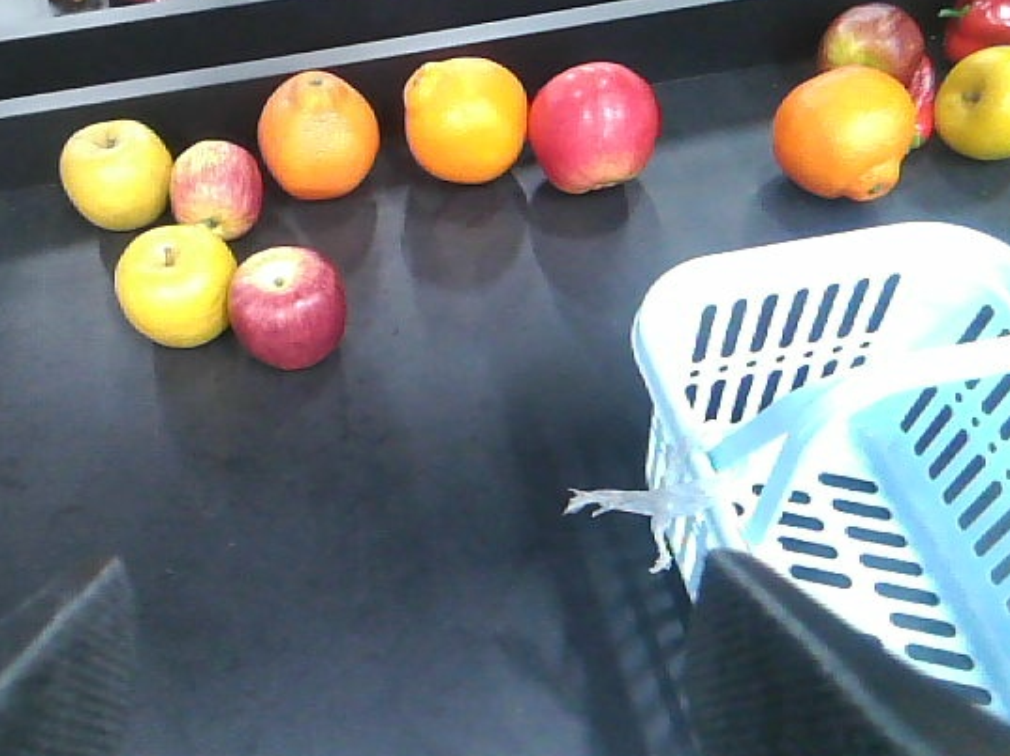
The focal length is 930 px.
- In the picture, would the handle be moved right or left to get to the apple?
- Left
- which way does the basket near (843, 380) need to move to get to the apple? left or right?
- Left
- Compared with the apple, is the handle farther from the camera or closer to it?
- Closer
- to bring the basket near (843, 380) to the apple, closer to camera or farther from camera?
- Farther
